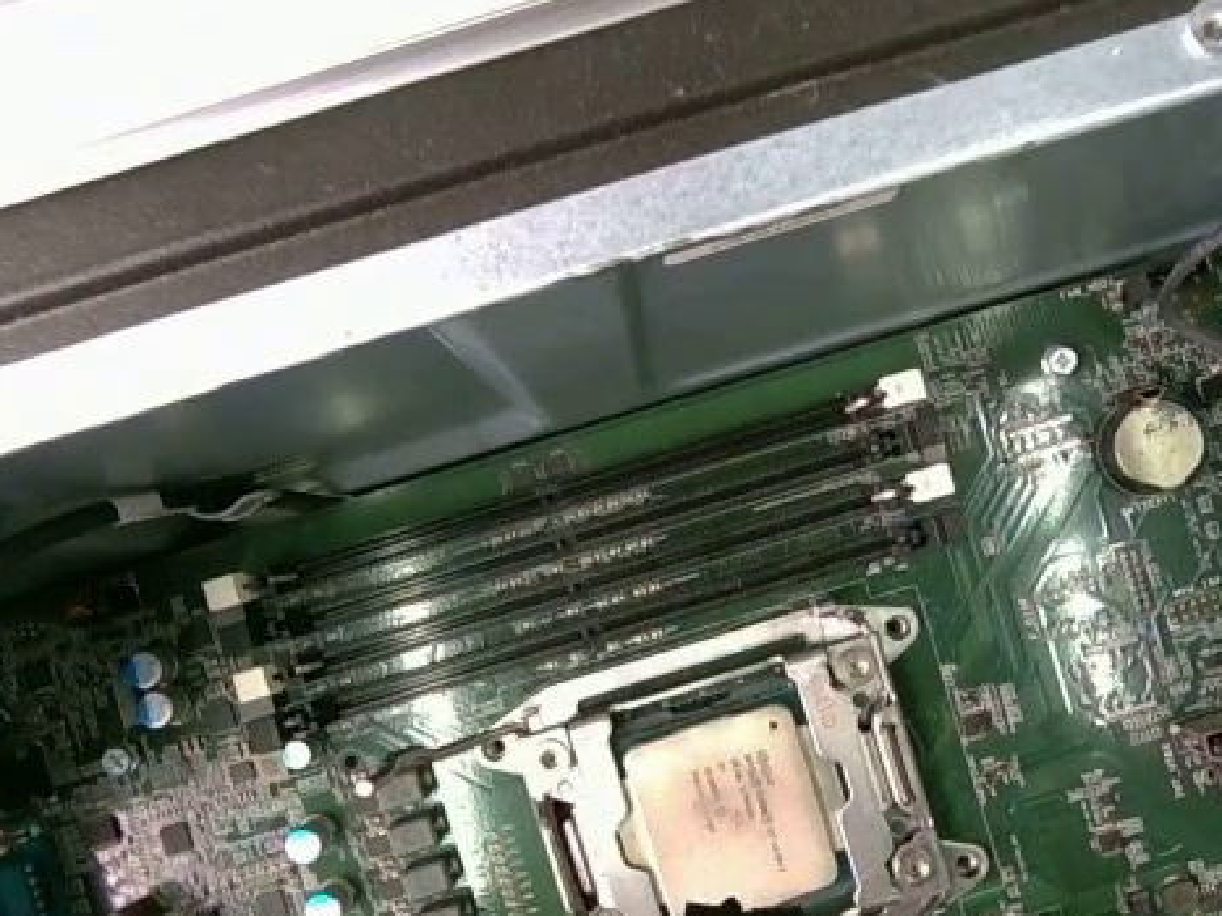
Input: The spot occupied by the cpu cover seen at (x=872, y=673) is where the round coin battery seen at (x=1147, y=443) needs to end up; what move in the camera's left/right, up/down and forward/back directions gets it there?
(1) right by 6.1 cm, up by 5.0 cm, back by 0.1 cm
(2) left by 6.1 cm, down by 5.0 cm, back by 0.1 cm
(3) right by 6.1 cm, down by 5.0 cm, back by 0.1 cm
(4) left by 6.1 cm, up by 5.0 cm, back by 0.1 cm
Output: (2)
Input: Is a finger opening of 4 cm too small for the round coin battery?
(1) Yes
(2) No
Output: (2)
